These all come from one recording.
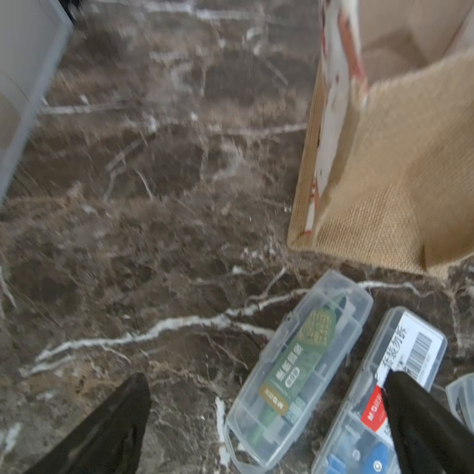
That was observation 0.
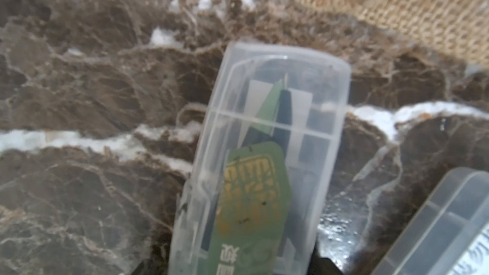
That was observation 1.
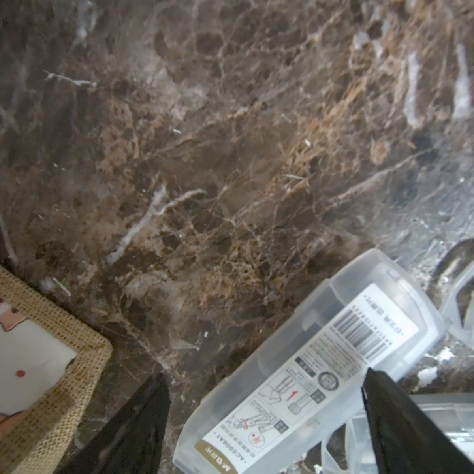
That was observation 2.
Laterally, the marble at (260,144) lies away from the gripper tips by 0.3 centimetres left.
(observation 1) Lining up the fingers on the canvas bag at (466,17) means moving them 6.4 centimetres right and 8.6 centimetres up.
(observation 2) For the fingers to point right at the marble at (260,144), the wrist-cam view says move up.
